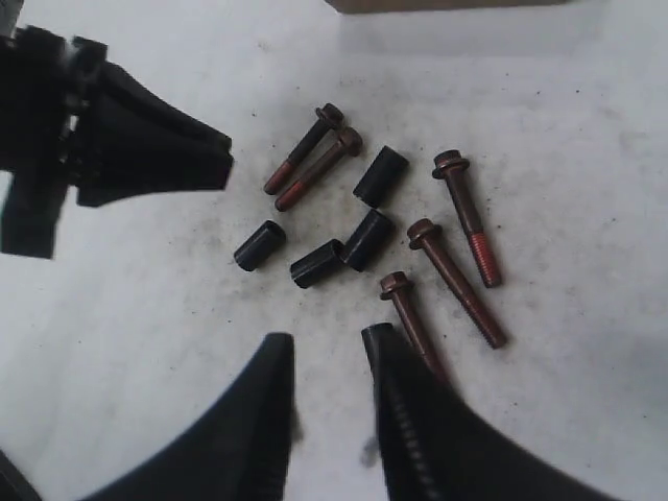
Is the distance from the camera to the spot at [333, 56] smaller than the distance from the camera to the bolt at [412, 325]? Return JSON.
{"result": false}
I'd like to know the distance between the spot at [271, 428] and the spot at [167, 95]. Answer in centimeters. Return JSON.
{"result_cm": 41.3}
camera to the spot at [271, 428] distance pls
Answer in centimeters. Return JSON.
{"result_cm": 8.2}
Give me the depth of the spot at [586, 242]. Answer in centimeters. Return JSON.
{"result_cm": 23.8}
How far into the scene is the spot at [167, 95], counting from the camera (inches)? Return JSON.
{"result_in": 17.5}
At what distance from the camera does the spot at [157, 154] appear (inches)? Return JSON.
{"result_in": 9.8}
